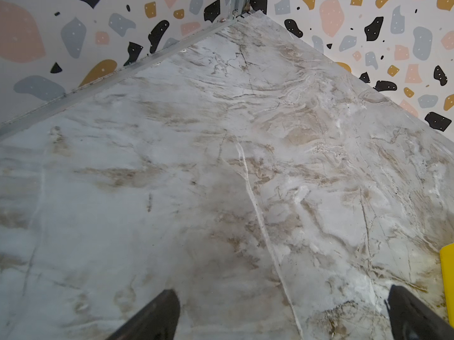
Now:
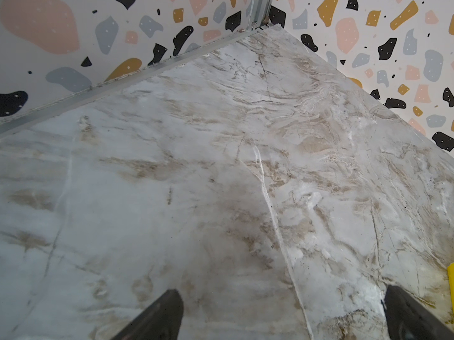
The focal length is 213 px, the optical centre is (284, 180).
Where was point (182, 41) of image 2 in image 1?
[158, 37]
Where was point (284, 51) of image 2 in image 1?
[266, 39]
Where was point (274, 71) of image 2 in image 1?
[257, 62]
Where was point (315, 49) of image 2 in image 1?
[300, 35]
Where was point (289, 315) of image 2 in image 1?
[277, 313]
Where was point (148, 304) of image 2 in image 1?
[134, 312]
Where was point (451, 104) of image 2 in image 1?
[443, 83]
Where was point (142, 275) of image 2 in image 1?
[124, 286]
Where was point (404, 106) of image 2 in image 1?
[394, 88]
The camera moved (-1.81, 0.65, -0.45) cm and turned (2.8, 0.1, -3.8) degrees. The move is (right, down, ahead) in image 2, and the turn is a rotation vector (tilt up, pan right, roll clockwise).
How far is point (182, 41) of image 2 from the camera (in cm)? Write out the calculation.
Same point in image 1: (158, 37)
Lens distortion: small, but non-square pixels can throw off triangulation
Depth by eye ≈ 36.0 cm
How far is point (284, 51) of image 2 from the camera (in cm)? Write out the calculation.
Same point in image 1: (266, 39)
Lens distortion: small, but non-square pixels can throw off triangulation
Depth by eye ≈ 42.9 cm
